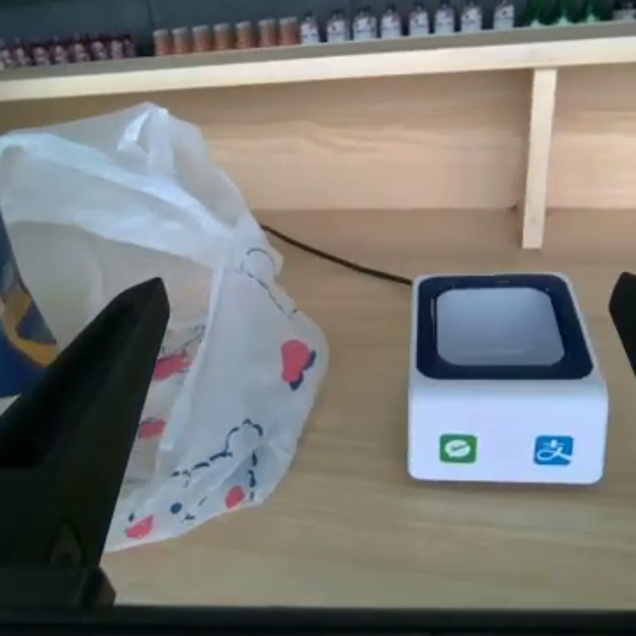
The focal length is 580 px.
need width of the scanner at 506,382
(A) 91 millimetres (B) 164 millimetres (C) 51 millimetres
A
